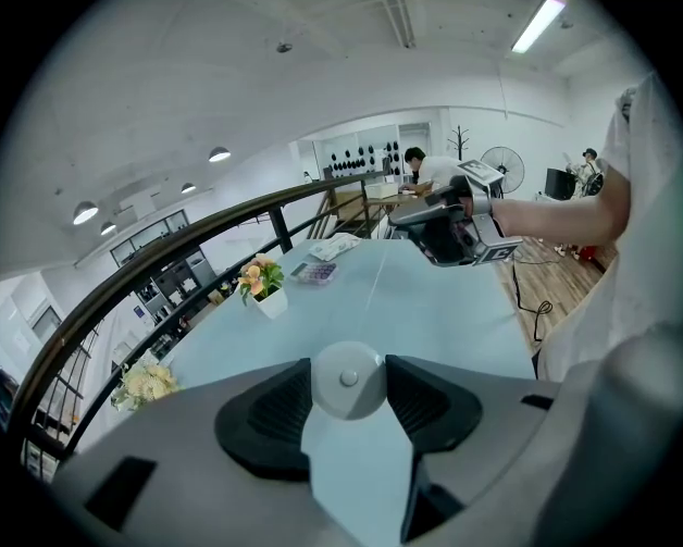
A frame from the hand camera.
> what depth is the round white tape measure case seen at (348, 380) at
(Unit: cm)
8.2 centimeters
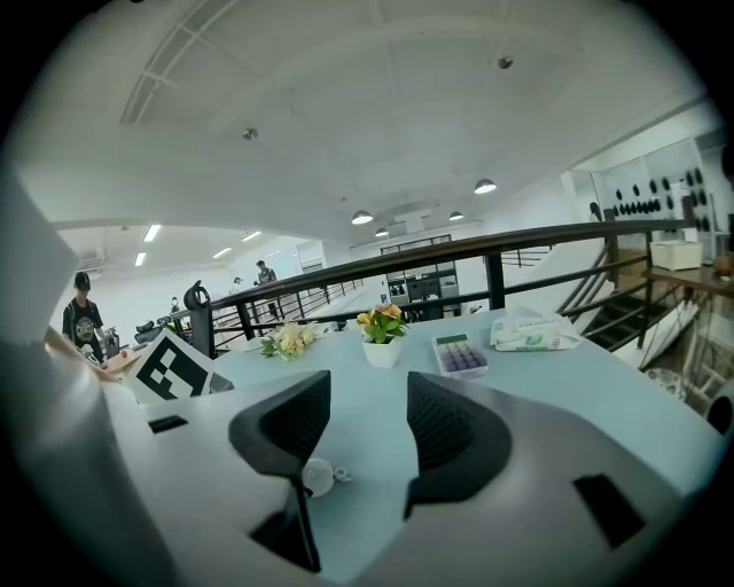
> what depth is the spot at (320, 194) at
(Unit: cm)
397.9 centimeters
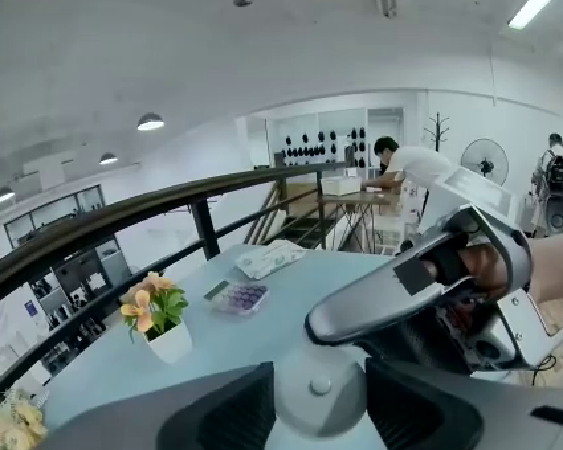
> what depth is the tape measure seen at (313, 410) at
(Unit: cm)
6.8 centimeters
